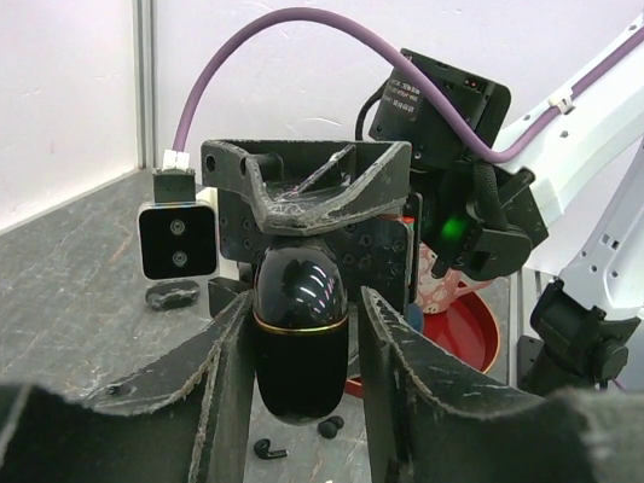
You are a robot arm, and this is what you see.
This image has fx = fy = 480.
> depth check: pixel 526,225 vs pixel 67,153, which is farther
Pixel 67,153
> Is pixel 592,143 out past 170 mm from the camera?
Yes
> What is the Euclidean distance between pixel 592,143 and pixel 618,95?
34 mm
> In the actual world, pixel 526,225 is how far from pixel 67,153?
735 mm
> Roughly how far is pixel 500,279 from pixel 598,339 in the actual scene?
315 mm
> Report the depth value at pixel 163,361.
92 mm
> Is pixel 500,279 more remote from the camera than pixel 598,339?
Yes
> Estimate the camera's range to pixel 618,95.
311 mm
